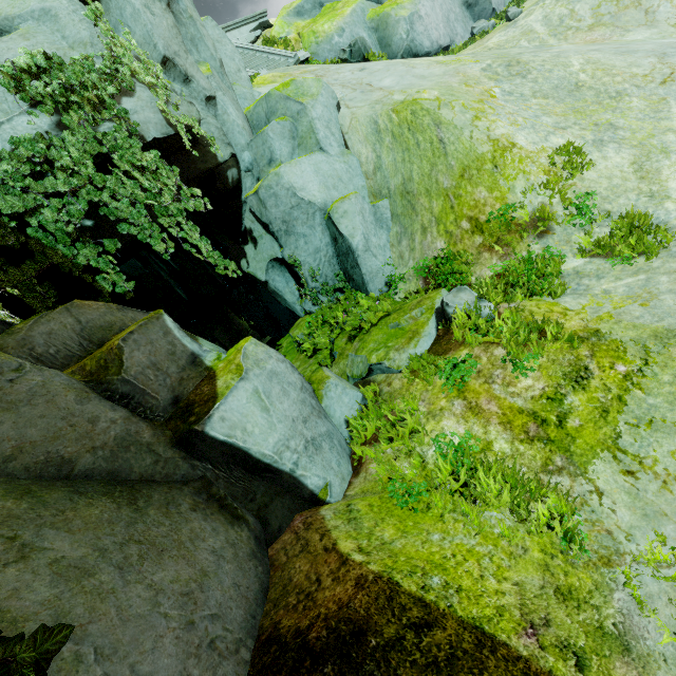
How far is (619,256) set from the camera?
6480 millimetres

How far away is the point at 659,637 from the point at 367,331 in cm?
620

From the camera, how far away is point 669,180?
693 centimetres

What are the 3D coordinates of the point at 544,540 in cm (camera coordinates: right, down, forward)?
(219, 215, 359)

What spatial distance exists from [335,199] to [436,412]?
7.12 m

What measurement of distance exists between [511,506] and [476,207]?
711 centimetres

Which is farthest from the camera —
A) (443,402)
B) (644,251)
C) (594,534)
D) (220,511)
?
(644,251)

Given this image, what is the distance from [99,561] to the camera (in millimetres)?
2230

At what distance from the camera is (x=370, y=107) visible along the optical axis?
9750 millimetres

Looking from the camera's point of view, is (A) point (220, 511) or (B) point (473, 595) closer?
(B) point (473, 595)

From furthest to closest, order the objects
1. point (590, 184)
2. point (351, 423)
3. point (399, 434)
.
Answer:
1. point (590, 184)
2. point (351, 423)
3. point (399, 434)

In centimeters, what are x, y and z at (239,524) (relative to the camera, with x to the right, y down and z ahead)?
(-99, 186, 337)

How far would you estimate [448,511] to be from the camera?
394 cm

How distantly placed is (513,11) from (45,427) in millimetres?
20657

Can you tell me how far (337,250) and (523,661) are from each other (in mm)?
9255

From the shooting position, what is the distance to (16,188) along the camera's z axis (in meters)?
5.21

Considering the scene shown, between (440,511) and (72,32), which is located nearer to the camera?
(440,511)

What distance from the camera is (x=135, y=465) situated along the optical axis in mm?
3250

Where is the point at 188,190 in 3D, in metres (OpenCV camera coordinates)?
(-2.90, -2.86, 6.56)

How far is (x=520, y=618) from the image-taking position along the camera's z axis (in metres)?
2.86

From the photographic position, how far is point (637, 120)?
8.03m

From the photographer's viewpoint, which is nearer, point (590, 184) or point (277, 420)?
point (277, 420)

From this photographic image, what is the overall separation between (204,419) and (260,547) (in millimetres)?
1376
